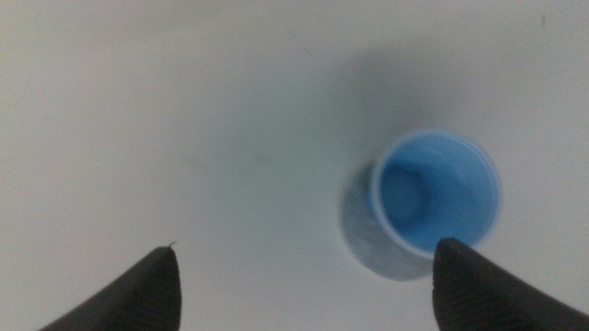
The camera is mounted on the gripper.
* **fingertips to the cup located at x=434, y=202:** 7.2 in
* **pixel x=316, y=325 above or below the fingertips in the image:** below
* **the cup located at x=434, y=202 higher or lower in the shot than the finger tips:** higher
